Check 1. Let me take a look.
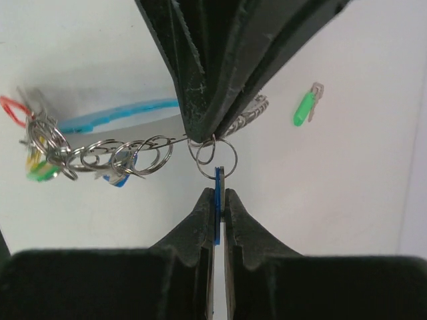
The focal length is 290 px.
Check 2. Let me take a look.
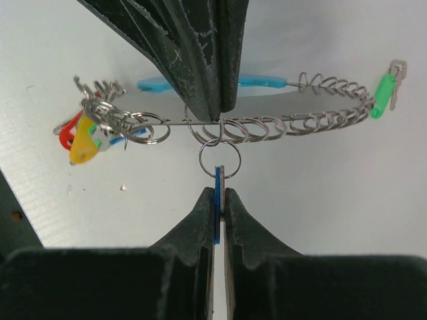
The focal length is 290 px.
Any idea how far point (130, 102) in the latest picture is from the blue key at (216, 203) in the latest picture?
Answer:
The distance is about 5.1 inches.
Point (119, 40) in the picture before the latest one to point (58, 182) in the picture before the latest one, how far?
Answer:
About 5.1 inches, straight-line.
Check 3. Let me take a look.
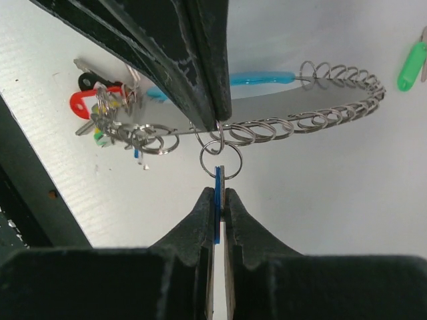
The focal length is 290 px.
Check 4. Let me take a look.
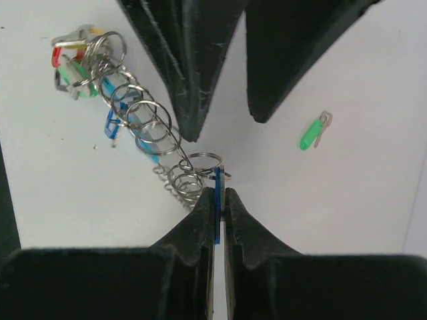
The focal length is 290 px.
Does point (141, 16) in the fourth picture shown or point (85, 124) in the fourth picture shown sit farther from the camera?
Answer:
Point (85, 124) in the fourth picture shown is further.
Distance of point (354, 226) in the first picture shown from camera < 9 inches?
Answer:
no
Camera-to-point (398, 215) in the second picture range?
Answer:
Point (398, 215) in the second picture sits about 13.4 inches away.
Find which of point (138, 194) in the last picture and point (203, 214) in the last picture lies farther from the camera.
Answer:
I think point (138, 194) in the last picture.
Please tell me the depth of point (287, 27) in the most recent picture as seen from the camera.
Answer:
Maybe 4.8 inches.
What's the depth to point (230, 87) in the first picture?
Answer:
About 3.7 inches from the camera.
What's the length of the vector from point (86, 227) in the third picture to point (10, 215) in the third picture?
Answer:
Approximately 2.2 inches.
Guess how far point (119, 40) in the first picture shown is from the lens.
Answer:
9.5 inches from the camera.
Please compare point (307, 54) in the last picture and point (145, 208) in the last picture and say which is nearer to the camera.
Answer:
I'd say point (307, 54) in the last picture.
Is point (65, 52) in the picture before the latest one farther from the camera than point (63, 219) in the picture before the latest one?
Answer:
no
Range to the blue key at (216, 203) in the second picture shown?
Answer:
Maybe 4.7 inches.
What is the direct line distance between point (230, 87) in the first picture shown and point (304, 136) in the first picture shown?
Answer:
Estimated: 12.7 inches.
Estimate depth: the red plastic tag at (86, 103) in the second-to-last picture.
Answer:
I'd estimate 8.6 inches.
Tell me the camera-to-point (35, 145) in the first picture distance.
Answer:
Its depth is about 8.9 inches.
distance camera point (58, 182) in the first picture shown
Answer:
Somewhere near 9.6 inches.
